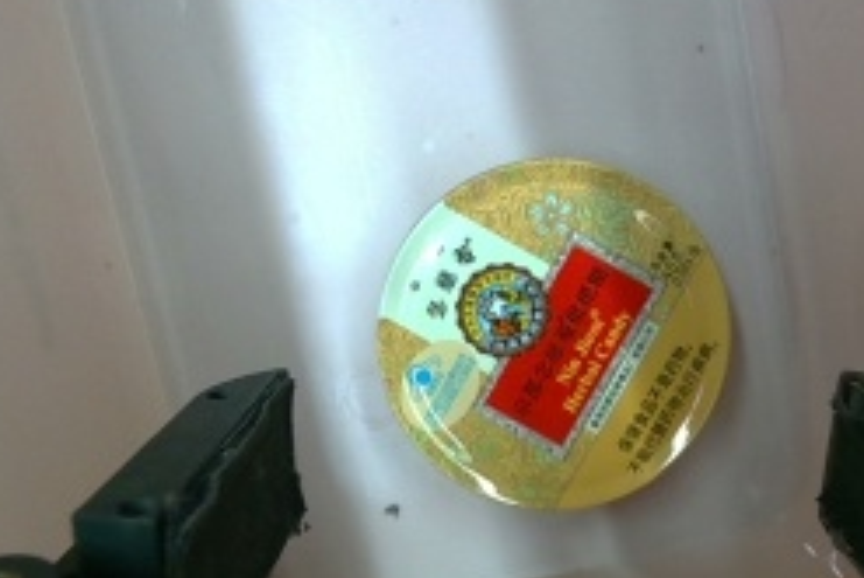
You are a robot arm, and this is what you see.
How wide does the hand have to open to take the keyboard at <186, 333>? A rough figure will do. Not in this picture.
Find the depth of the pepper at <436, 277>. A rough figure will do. Not in view.
